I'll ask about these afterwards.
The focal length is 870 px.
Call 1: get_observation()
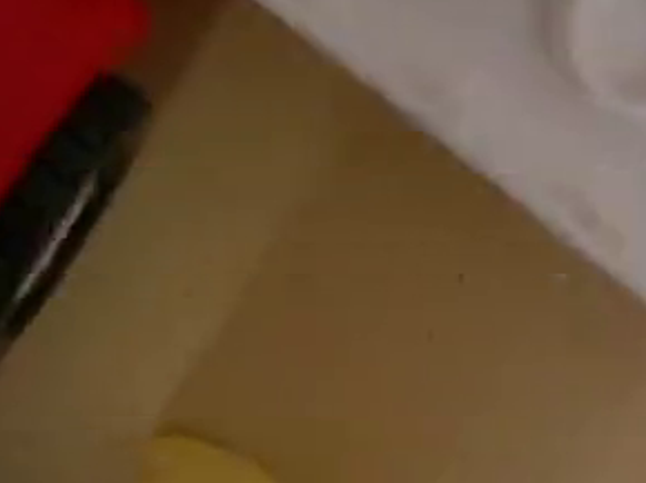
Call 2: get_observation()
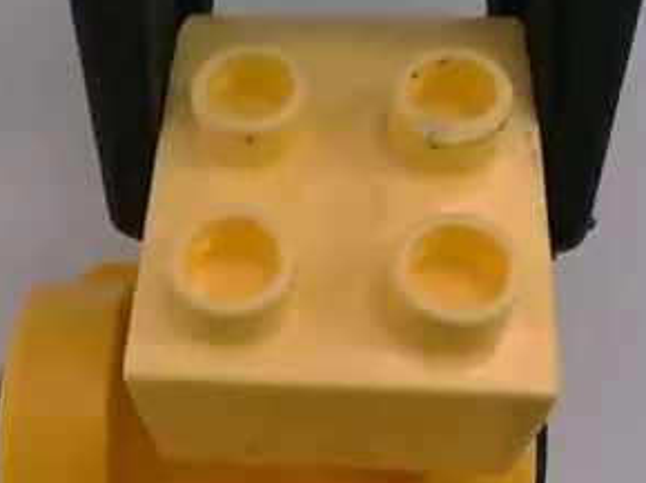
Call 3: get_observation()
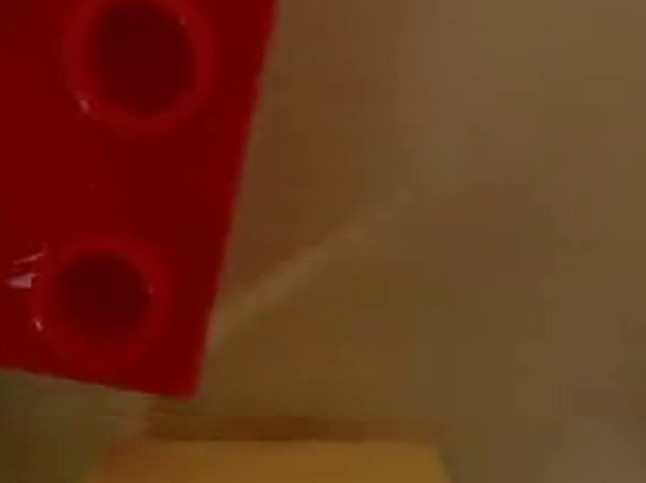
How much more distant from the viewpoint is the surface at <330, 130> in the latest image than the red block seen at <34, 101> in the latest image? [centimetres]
2.4 centimeters.
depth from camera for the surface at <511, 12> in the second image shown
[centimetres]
9.0 centimeters.
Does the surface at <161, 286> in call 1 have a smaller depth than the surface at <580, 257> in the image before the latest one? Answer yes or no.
Yes.
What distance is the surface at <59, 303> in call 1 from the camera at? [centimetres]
8.5 centimeters.
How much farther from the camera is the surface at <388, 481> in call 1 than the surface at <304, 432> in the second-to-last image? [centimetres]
2.0 centimeters.
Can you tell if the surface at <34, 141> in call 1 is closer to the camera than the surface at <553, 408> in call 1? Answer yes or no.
Yes.
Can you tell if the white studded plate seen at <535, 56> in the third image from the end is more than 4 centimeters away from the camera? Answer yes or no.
Yes.
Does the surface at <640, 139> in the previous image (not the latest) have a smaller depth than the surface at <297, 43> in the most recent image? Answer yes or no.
No.
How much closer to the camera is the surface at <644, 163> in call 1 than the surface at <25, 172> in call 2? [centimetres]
8.4 centimeters.
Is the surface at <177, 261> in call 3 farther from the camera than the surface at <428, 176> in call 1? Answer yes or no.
No.
